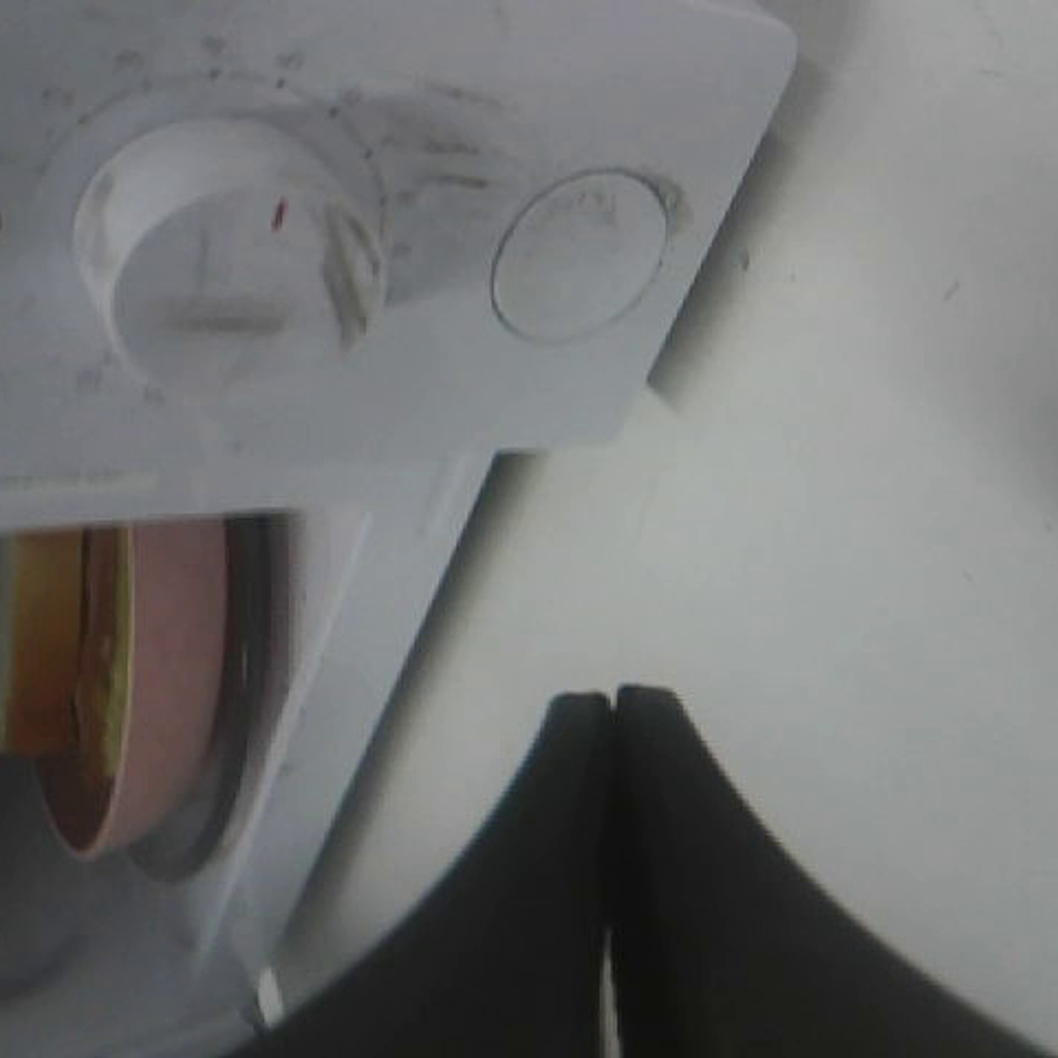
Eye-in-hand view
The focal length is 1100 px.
Before the grasp: does the round button at x=578, y=258 fit within a 0.05 m grip aperture? Write 1 for yes and 0 for no.
Answer: 1
I want to know how far the round button at x=578, y=258 is from the camera. Use meters.
Answer: It's about 0.191 m away.
